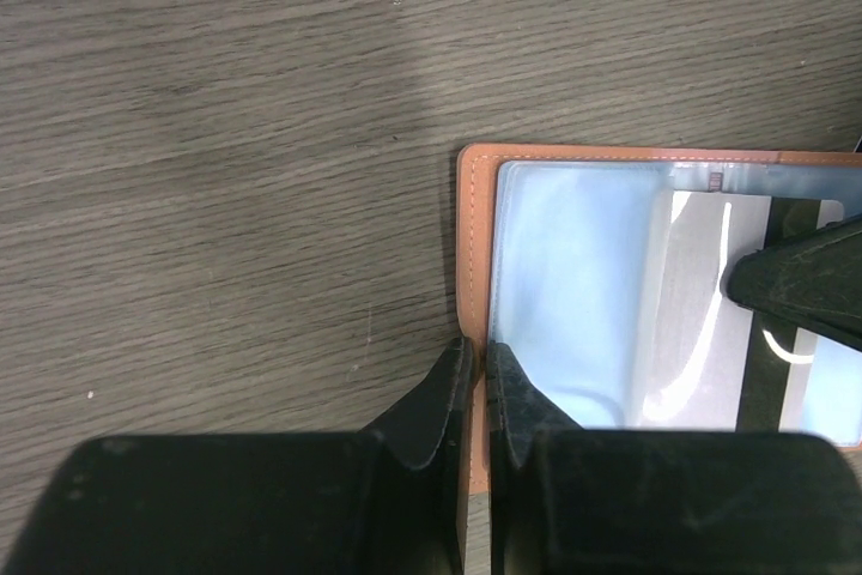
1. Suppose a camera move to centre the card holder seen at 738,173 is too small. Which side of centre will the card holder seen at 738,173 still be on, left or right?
right
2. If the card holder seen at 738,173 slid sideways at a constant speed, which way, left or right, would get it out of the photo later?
left
